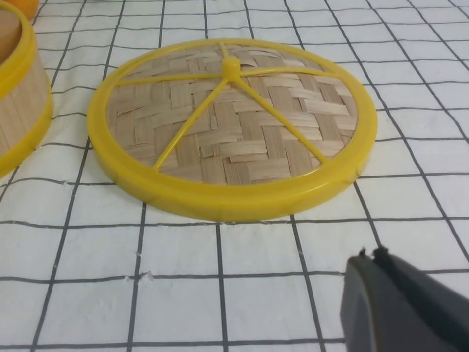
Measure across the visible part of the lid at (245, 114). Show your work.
Real size ≈ 18.8 cm
Opposite edges: (106, 114), (357, 114)
Apparent size = 357 - 106 = 251 px
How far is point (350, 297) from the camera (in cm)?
11.5
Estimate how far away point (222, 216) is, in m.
0.28
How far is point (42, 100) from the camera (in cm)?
34.9
